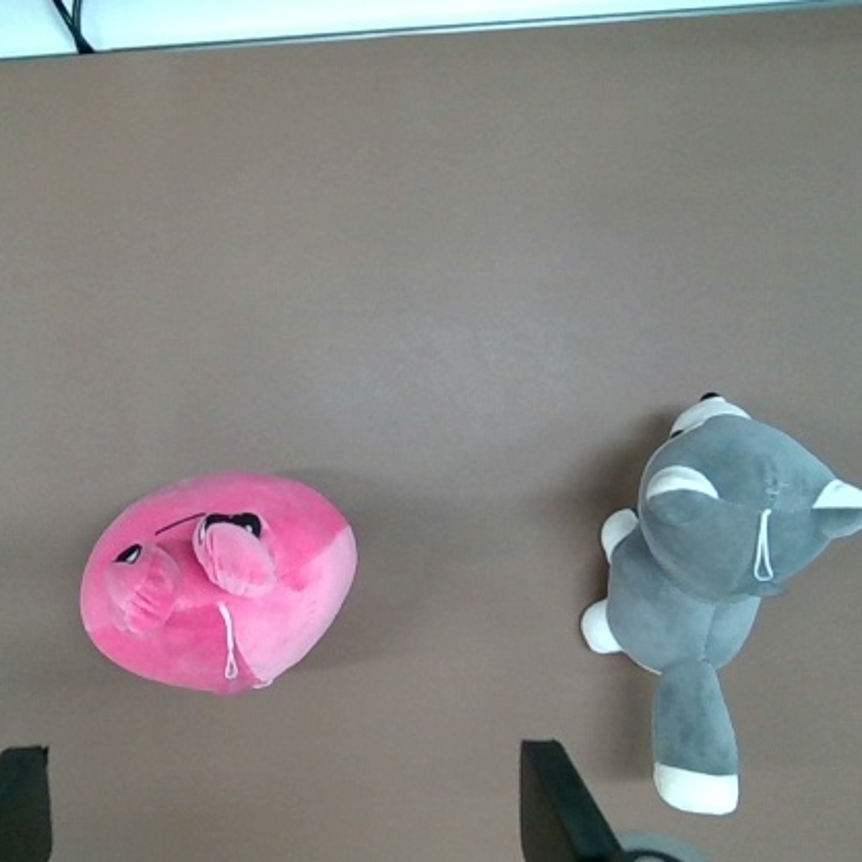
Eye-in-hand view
Sideways adjustment for the toy located at (216, 581)?
=> The left-right offset of the toy located at (216, 581) with respect to the end effector is 5.6 cm to the left.
Is the gripper going to be short of the toy located at (216, 581) even after moving 19 cm in the direction it points? True or false?
=> true
